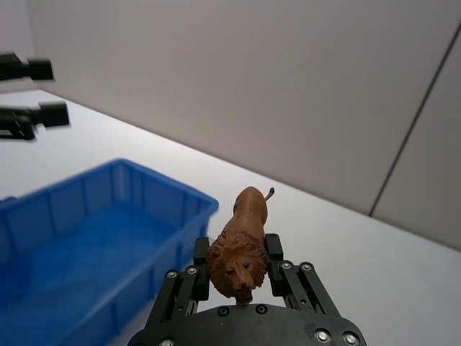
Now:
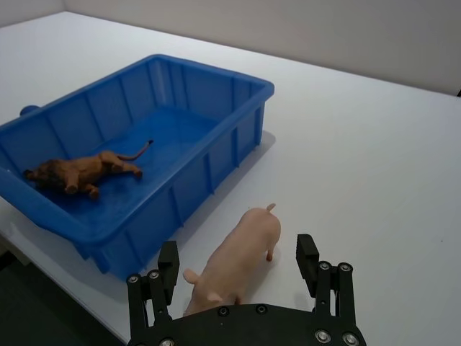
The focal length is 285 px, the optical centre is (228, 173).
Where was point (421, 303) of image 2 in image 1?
out of view
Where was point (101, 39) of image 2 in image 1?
[71, 124]
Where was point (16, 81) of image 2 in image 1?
out of view
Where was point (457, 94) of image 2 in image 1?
[369, 214]
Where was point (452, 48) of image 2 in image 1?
[361, 180]
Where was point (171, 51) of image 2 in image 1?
[135, 145]
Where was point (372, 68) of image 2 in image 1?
[304, 184]
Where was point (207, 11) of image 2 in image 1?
[173, 117]
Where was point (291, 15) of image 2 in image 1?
[242, 133]
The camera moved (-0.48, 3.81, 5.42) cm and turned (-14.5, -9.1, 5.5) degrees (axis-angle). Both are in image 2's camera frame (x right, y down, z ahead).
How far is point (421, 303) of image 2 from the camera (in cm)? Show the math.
In image 1: out of view, so can't triangulate
Depth by eye ≈ 20.4 cm
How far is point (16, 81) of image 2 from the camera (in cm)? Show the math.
In image 1: out of view, so can't triangulate
Depth by eye ≈ 47.1 cm
